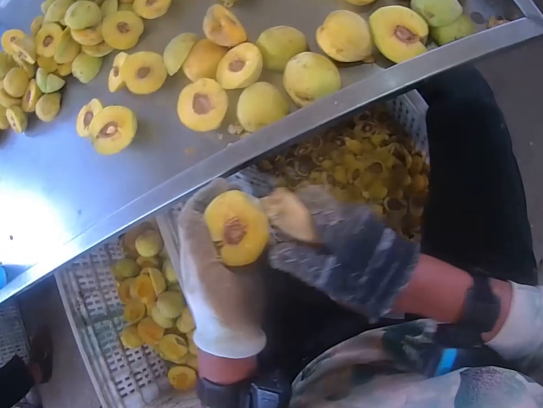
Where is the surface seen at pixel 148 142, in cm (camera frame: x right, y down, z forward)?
(-17.2, -9.1, 46.6)

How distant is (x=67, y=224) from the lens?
1.678ft

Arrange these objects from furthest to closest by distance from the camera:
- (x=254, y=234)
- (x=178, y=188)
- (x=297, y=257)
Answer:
(x=178, y=188), (x=254, y=234), (x=297, y=257)

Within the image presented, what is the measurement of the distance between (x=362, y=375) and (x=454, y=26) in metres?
0.40

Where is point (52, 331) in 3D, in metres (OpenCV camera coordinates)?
(-0.756, 0.434, 0.967)

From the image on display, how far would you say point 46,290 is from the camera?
95.9 cm

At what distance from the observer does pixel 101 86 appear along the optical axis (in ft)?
1.75

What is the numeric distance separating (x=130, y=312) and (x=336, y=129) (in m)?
0.64

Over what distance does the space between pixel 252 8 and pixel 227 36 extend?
0.10m

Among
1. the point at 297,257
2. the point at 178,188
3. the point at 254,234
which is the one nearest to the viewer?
the point at 297,257

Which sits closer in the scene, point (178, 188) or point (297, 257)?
point (297, 257)

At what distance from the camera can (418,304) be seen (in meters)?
0.24

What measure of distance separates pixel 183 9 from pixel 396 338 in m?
0.56

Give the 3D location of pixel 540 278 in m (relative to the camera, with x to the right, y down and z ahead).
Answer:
(0.612, 0.141, 0.586)

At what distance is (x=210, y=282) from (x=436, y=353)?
0.676 ft

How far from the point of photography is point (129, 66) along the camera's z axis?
1.433ft

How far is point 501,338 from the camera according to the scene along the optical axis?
0.23 metres

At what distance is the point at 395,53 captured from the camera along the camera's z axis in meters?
0.34

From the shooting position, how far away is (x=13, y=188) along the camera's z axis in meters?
0.59

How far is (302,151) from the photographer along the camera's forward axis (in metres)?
0.78

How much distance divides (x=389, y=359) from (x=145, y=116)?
450 mm
